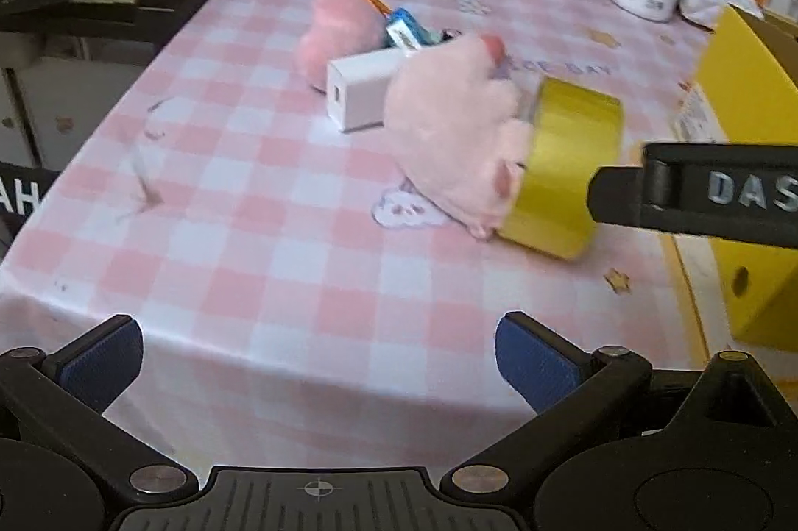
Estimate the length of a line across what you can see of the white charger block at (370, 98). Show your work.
Real size ≈ 4.7 cm
Endpoints: (361, 54), (376, 124)
Apparent size = √((376 − 361)² + (124 − 54)²) = 72 px
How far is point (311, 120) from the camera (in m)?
0.357
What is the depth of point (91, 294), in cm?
24.8
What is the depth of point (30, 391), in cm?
7.8
